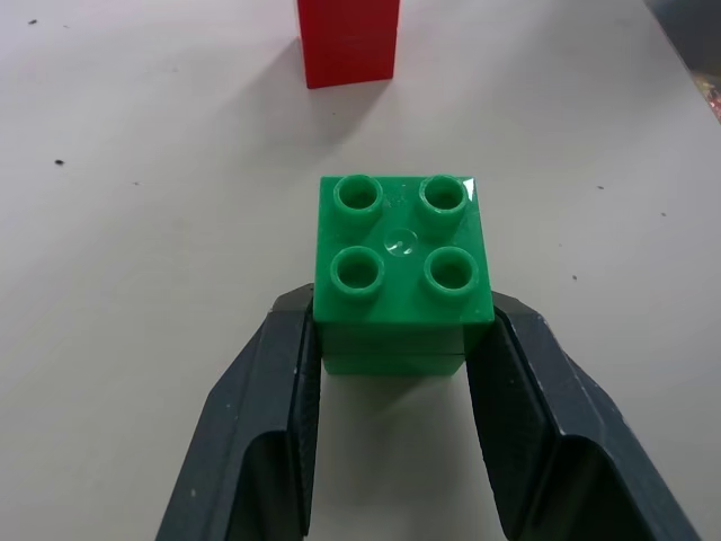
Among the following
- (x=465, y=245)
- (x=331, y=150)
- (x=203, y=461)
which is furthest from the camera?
(x=331, y=150)

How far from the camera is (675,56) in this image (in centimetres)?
16.3

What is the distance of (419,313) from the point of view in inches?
2.90

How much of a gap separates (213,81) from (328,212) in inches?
4.40

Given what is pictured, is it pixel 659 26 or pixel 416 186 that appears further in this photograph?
pixel 659 26

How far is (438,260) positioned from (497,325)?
0.049 ft

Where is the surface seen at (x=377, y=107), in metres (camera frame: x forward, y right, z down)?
(0.153, 0.006, -0.057)

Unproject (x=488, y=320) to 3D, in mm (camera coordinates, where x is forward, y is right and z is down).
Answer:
(73, 21, 8)

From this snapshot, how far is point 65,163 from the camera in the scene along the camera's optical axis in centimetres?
14.9

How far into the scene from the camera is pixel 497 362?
0.07m

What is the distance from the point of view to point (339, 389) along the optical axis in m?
0.10

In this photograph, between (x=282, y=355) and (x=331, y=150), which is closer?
(x=282, y=355)

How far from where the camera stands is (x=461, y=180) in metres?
0.08

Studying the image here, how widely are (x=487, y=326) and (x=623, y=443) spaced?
0.083 ft

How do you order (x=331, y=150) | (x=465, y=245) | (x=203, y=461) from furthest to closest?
(x=331, y=150) → (x=465, y=245) → (x=203, y=461)

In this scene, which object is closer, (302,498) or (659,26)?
(302,498)

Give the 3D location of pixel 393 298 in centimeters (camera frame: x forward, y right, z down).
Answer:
(7.5, 0.6, 0.4)

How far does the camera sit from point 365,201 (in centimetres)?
8.6

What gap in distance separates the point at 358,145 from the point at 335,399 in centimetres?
8.3

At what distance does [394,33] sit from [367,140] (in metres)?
0.04

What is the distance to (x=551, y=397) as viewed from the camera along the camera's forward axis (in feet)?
0.20

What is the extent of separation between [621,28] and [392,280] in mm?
165

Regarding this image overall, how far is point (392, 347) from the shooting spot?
8.5 centimetres
